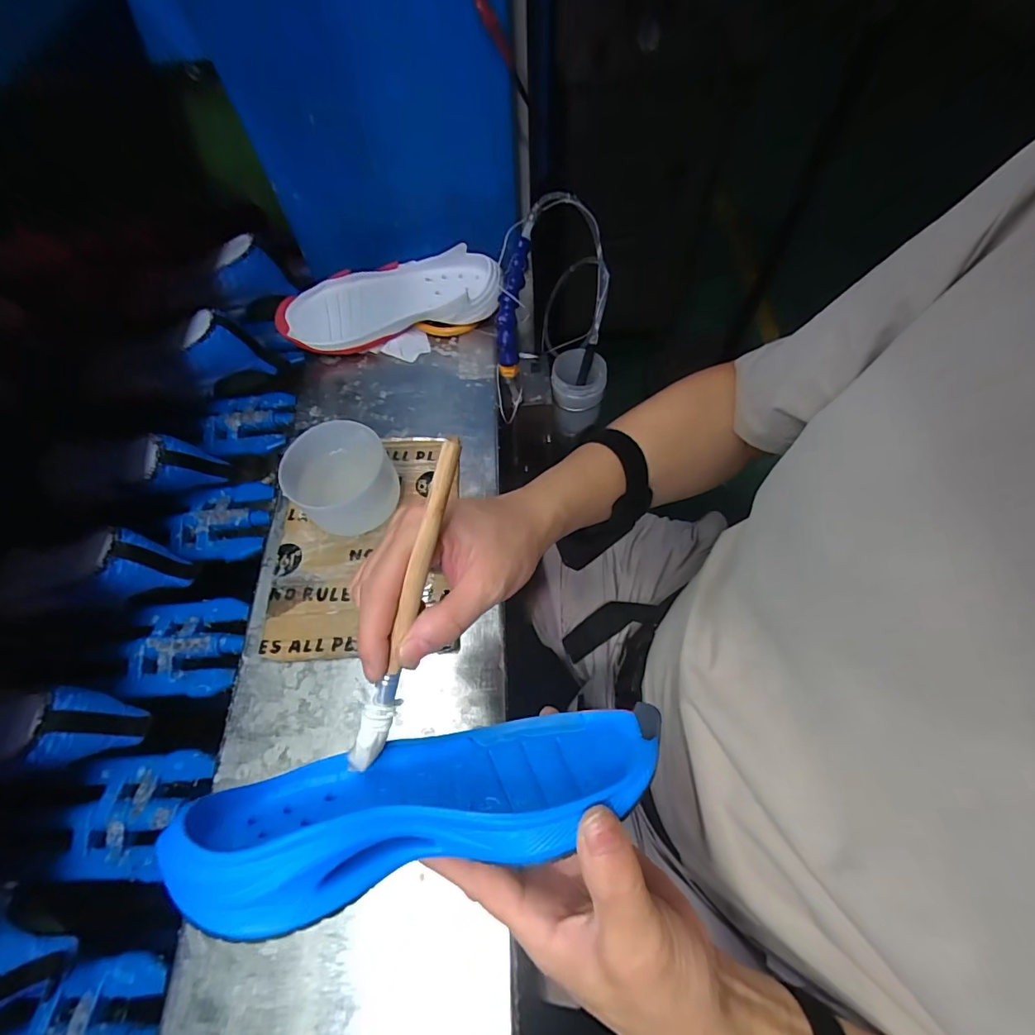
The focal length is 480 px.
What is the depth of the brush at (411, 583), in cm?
24.9
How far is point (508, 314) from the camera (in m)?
0.542
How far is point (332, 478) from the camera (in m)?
0.420
